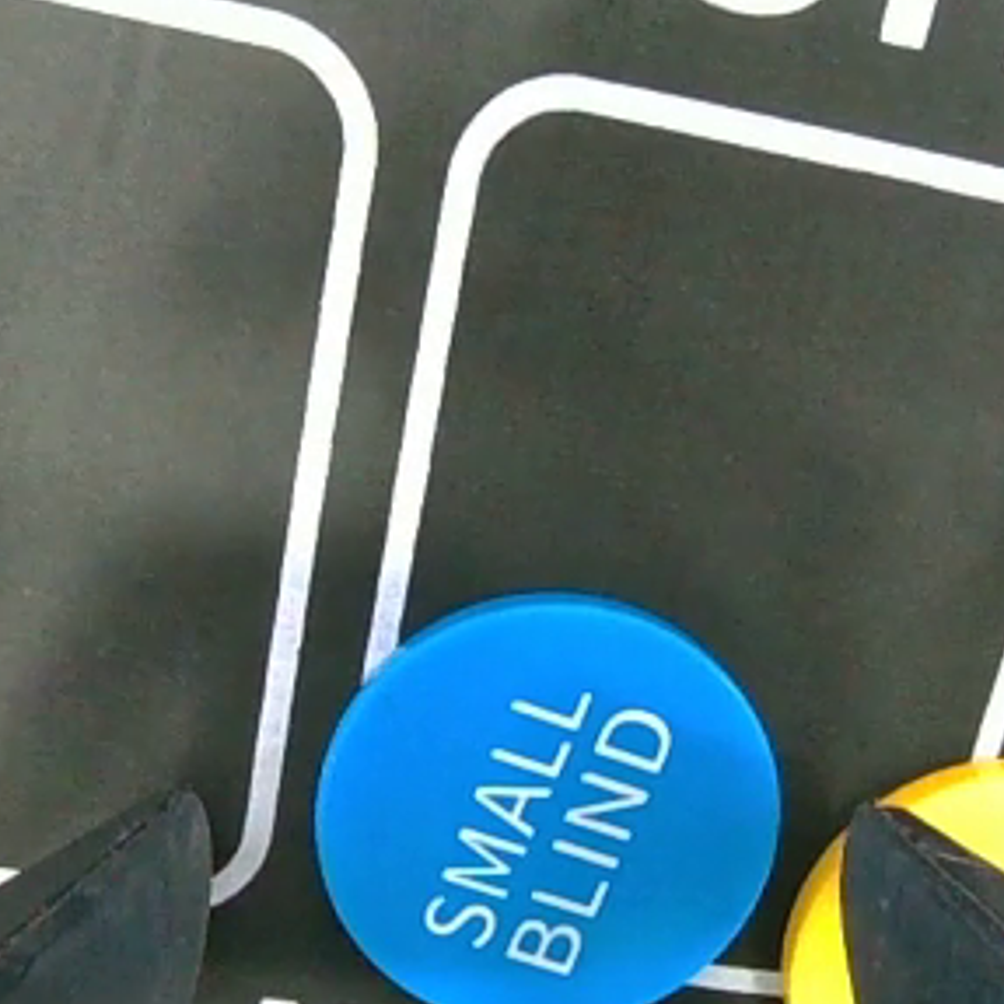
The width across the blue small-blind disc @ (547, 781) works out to 5.0 centimeters.
